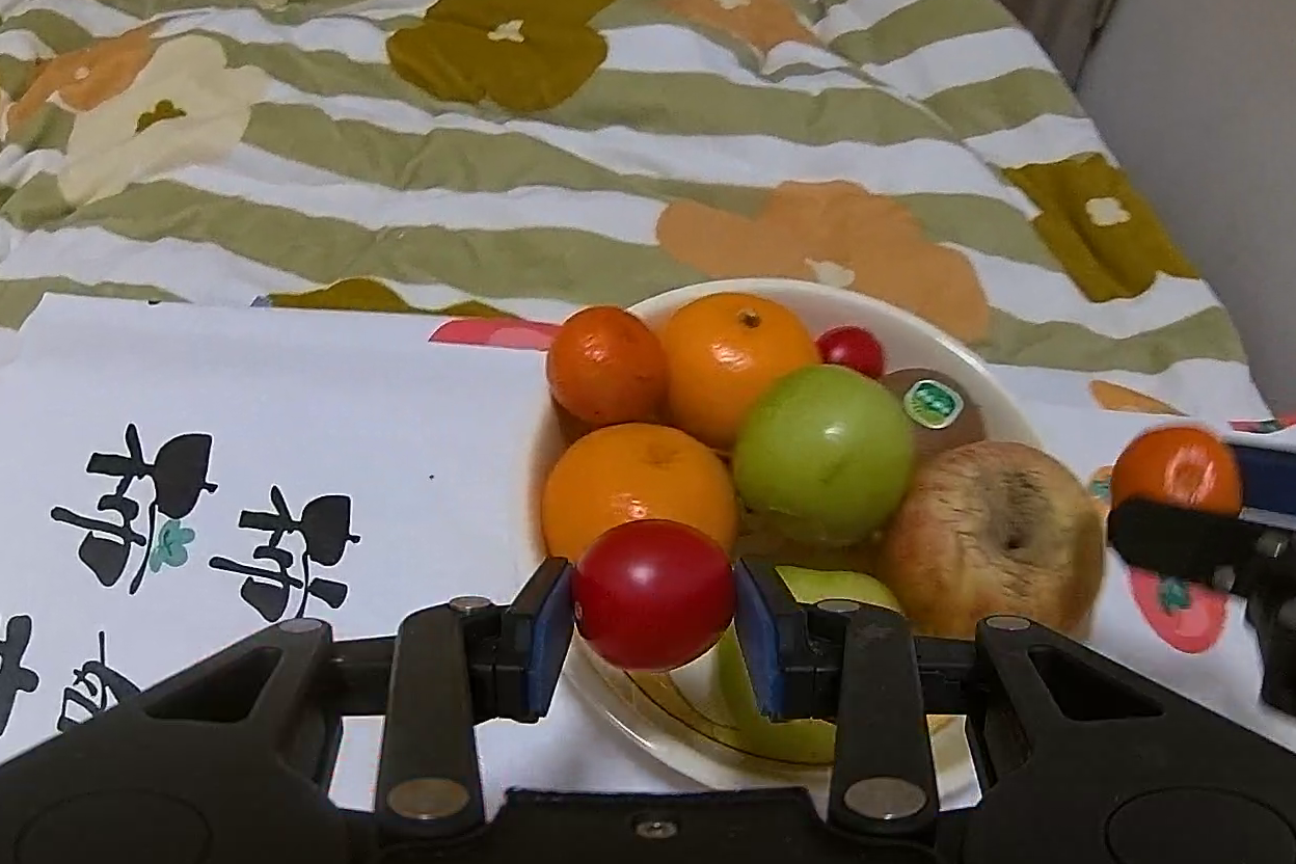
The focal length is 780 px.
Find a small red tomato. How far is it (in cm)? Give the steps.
Pixel: (653, 586)
Edge pixels: (654, 519), (654, 671)
Apparent span = 671 - 519 = 152 px
Real span ≈ 2.9 cm
Depth = focal length * real span / apparent span = 780 * 2.9 / 152 = 14.9 cm
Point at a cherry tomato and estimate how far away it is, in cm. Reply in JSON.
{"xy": [1178, 464], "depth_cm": 15.6}
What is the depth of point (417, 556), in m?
0.245
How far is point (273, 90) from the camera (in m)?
0.689
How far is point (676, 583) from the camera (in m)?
0.139
